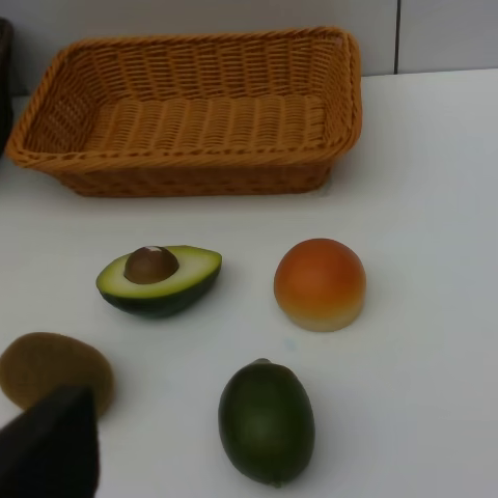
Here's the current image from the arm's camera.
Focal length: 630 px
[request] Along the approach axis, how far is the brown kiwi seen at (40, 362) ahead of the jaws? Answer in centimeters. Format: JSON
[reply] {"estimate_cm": 24.6}
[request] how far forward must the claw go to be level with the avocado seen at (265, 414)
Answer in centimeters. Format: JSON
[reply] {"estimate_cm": 19.1}
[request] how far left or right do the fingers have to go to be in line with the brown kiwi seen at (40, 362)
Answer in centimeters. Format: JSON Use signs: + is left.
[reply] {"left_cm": 14.9}
